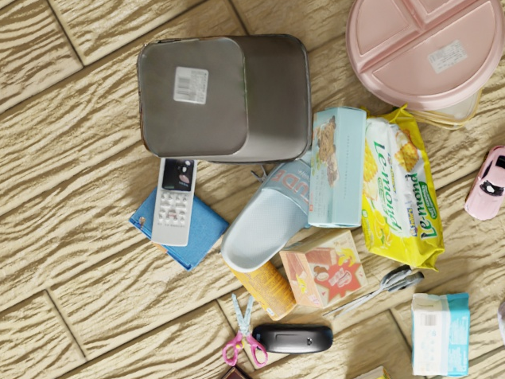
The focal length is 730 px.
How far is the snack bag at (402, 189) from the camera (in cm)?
109.4
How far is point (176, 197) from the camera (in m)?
1.139
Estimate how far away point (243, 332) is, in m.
1.202
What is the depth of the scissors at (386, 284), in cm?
116.7
